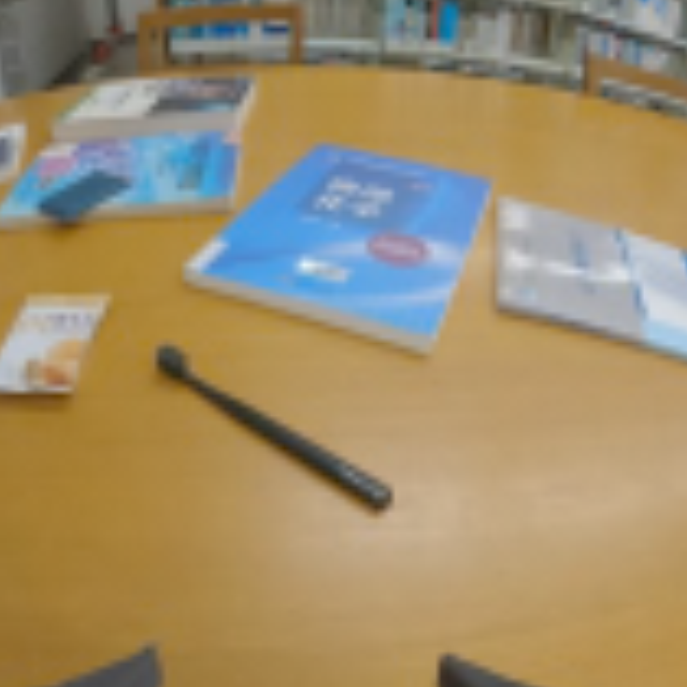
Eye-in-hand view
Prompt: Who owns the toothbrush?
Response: Can't tell from the photo.

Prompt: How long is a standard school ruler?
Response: About 30 centimetres.

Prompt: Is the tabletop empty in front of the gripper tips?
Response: Yes, it's clear there.

Prompt: From where this photo was taken, how far away is the point at (559, 127) in centimeters?
Response: about 82.2 cm

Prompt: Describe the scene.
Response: A wooden table with a curved edge holds several books, a small pale packet and a black toothbrush. Behind it are wooden chairs and shelves filled with books. Two dark gripper tips show at the bottom edge.

